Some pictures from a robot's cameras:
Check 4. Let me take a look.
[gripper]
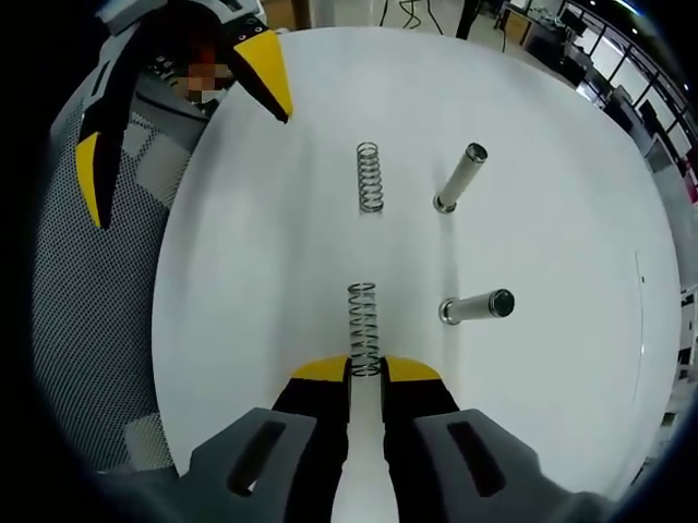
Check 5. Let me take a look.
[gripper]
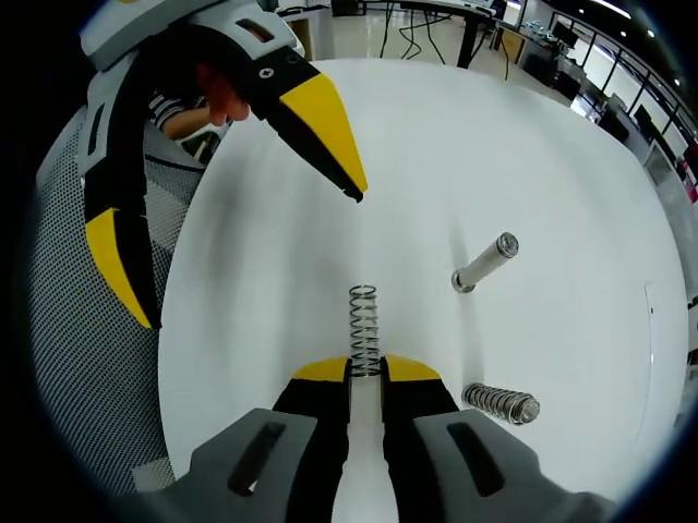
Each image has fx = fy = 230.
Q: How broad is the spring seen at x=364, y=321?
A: 0.016 metres
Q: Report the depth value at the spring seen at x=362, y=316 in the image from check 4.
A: 0.130 metres
